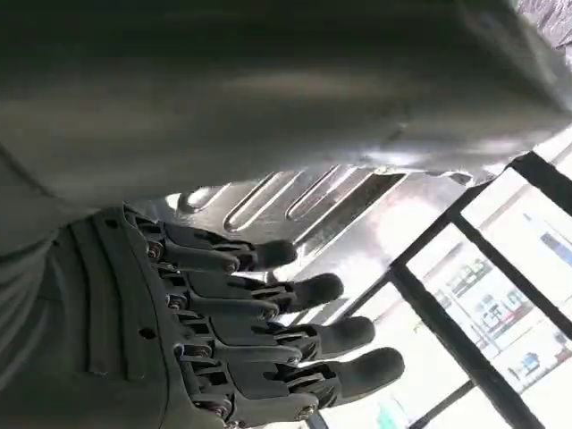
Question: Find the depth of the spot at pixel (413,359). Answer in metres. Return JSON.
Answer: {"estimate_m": 3.30}

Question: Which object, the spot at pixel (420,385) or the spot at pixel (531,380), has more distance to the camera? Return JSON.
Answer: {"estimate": "spot at pixel (420,385)"}

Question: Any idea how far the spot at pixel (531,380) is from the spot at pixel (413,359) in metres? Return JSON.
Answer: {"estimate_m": 0.92}

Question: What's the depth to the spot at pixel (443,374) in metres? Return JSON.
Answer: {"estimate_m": 3.12}

